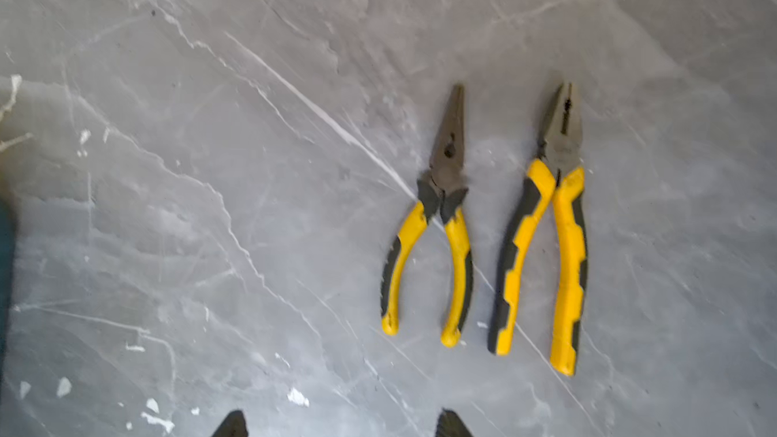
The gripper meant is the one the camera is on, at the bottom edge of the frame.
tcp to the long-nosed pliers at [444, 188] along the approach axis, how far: The forward distance from the fingertips along the approach axis to the long-nosed pliers at [444, 188] is 0.177 metres.
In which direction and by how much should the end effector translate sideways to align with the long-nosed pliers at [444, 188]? Seen from the wrist camera, the long-nosed pliers at [444, 188] are offset from the fingertips by 0.071 metres right.
